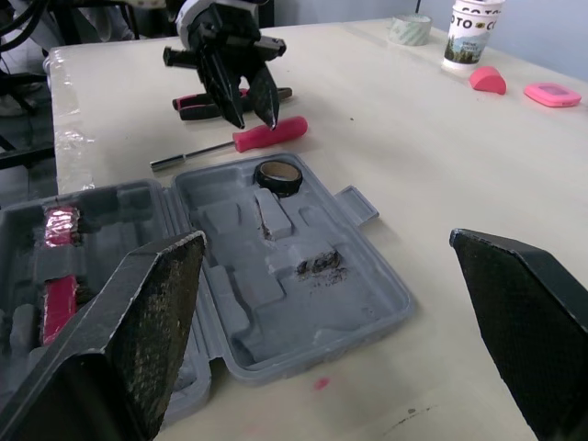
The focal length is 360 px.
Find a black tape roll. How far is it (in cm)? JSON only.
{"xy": [278, 176], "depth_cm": 32.6}
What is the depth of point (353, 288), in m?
0.243
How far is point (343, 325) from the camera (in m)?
0.222
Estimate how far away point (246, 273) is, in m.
0.249
